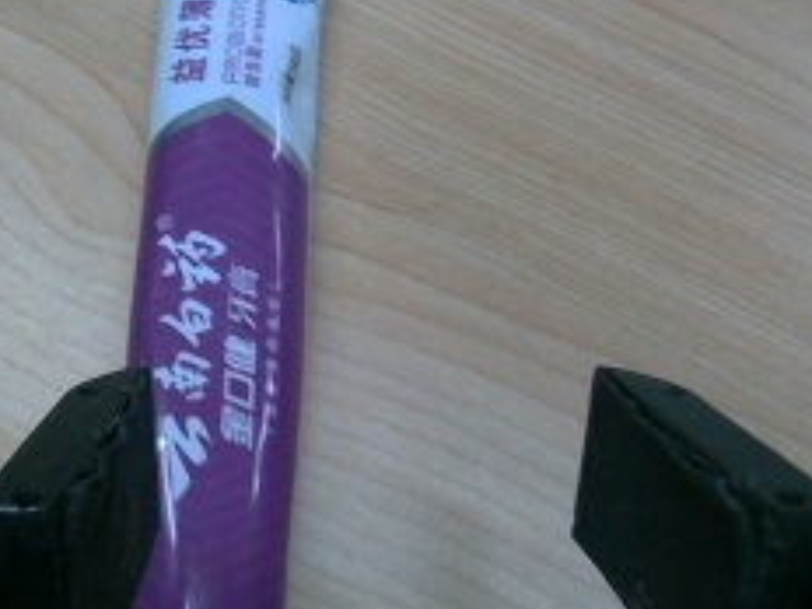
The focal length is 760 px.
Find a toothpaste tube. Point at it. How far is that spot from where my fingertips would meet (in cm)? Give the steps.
Where the fingertips would meet: at (366, 415), depth ≈ 11.2 cm
Toothpaste tube: at (222, 250), depth ≈ 15.0 cm
Ahead = object depth - fingertip depth = 15.0 - 11.2 = 3.8 cm
Right of the fingertips ≈ -2.5 cm
Down from the fingertips ≈ -3.0 cm
Total distance = √(ahead² + right² + down²) = √(3.8² + (-2.5)² + (-3.0)²) = 5.4 cm
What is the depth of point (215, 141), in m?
0.159
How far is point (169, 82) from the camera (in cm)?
16.7
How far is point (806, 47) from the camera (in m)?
0.194
